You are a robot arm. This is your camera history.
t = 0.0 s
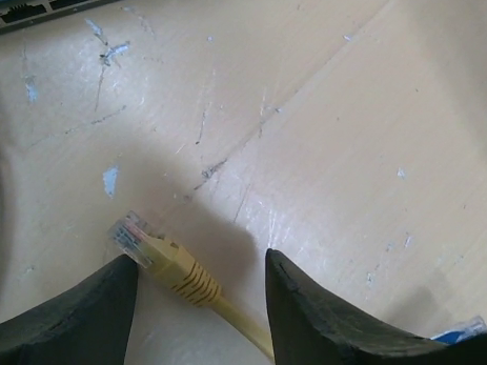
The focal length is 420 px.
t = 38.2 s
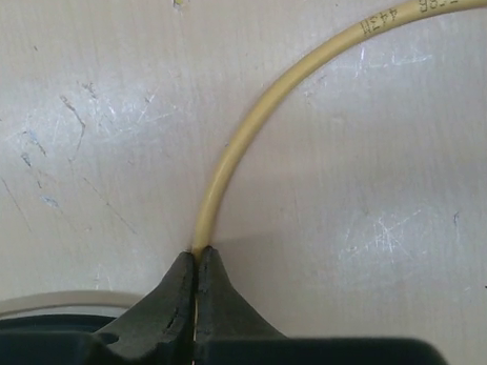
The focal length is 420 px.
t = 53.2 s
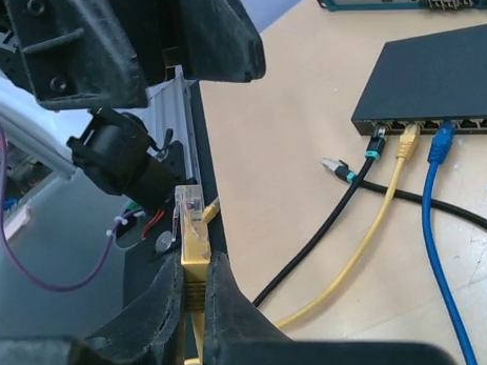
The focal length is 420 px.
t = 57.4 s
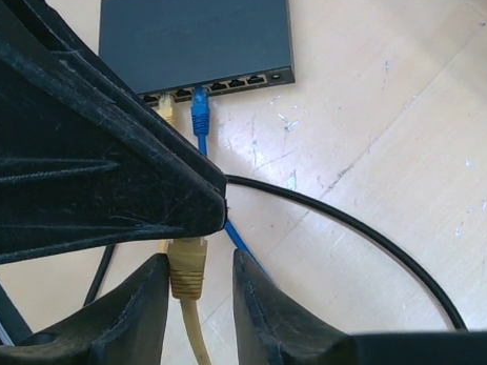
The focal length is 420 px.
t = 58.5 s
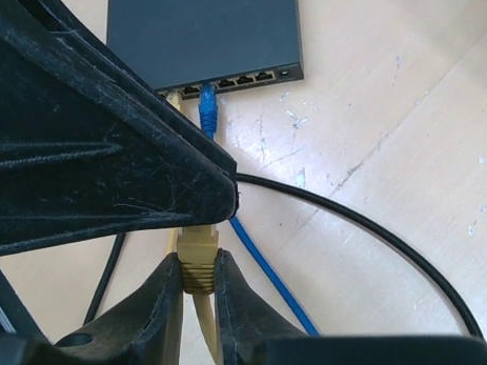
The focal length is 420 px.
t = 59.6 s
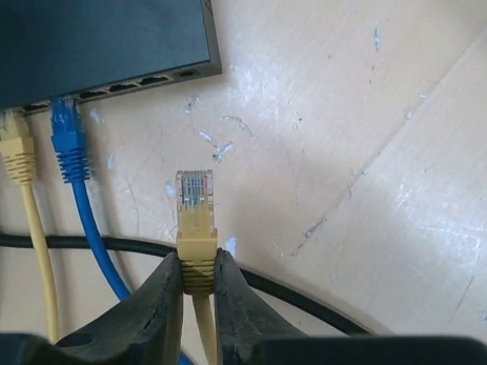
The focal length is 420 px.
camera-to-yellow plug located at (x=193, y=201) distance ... 133 millimetres
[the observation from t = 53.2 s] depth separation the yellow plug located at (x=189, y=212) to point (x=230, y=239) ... 309 millimetres
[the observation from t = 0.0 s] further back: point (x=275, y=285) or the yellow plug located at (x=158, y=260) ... the yellow plug located at (x=158, y=260)
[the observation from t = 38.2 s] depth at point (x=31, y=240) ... 148 millimetres
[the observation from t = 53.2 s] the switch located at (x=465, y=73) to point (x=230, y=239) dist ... 264 millimetres
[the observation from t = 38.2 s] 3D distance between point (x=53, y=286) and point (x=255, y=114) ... 98 millimetres
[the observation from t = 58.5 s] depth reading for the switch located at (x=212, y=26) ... 321 millimetres
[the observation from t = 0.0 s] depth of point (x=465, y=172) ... 181 millimetres
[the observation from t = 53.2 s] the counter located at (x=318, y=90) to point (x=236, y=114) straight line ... 128 millimetres
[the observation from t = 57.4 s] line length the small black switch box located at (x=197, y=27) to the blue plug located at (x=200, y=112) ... 68 millimetres
